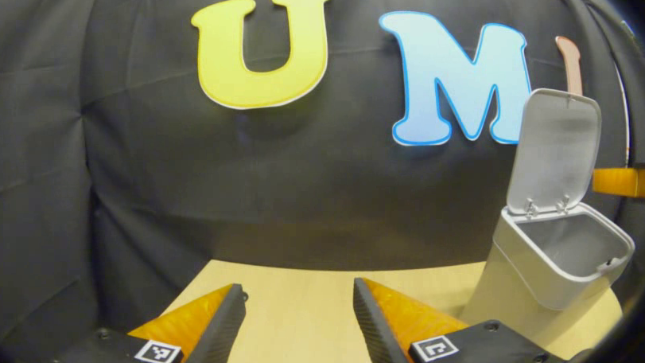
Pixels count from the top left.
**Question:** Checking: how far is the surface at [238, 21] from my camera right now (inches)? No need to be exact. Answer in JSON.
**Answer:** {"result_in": 18}

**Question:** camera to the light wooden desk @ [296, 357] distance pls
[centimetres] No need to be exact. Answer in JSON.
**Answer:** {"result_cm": 37}

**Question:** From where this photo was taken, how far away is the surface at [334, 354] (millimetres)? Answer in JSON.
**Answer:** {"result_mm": 385}

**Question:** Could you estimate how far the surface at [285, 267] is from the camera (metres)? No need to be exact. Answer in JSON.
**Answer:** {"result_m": 0.66}

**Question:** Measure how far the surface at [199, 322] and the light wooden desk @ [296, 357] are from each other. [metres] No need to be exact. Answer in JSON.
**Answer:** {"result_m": 0.42}

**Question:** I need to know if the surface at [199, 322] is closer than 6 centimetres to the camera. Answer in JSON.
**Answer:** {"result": false}

